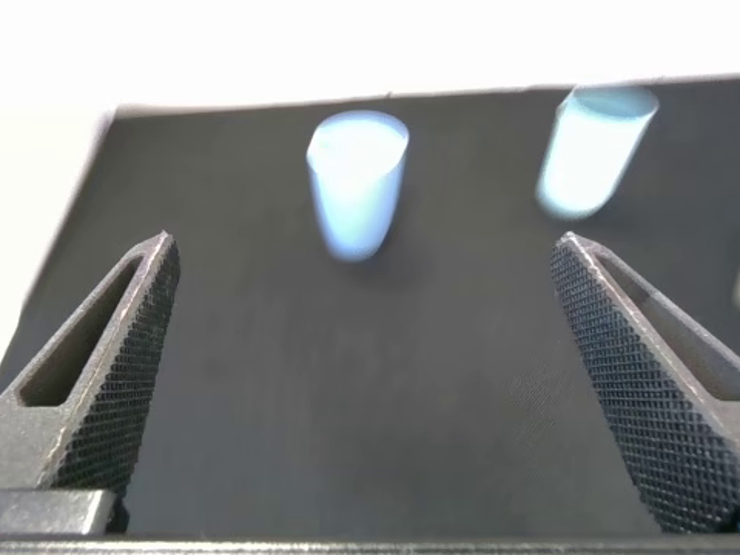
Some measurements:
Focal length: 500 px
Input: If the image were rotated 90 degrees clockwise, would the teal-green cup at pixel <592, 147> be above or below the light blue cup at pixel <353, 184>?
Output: below
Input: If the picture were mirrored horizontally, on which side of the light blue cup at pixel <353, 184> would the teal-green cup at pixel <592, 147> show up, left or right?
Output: left
